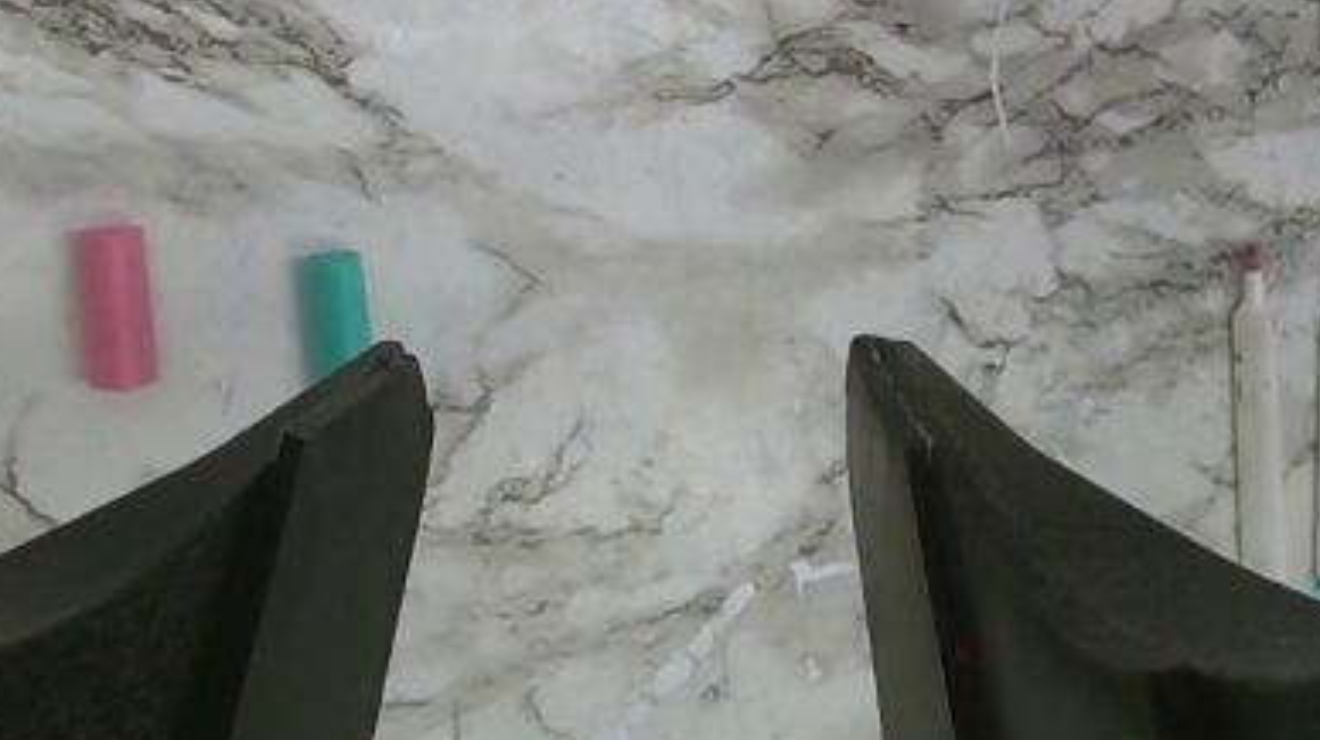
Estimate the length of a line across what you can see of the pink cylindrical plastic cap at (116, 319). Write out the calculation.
Real size ≈ 3.1 cm
Endpoints: (109, 226), (122, 389)
Size in pixels = √((122 − 109)² + (389 − 226)²) = 164 px
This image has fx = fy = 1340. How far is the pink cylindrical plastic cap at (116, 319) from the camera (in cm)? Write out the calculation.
Distance = focal length × real size / size in pixels = 1340 × 3.1 / 164 = 25.3 cm
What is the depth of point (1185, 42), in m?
0.392
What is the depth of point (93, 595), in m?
0.077
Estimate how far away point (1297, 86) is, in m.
0.417
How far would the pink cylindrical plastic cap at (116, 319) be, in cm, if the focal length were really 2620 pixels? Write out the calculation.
Distance = focal length × real size / size in pixels = 2620 × 3.1 / 164 = 49.5 cm
